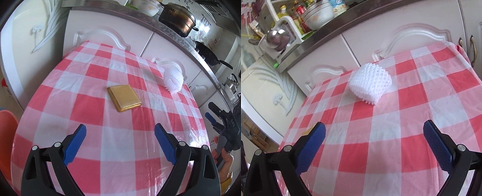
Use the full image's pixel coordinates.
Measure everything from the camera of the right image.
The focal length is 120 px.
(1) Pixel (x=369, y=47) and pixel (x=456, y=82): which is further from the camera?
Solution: Pixel (x=369, y=47)
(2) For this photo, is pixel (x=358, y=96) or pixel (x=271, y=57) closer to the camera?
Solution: Pixel (x=358, y=96)
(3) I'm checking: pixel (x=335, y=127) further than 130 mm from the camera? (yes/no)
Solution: Yes
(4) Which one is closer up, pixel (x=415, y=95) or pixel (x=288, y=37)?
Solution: Pixel (x=415, y=95)
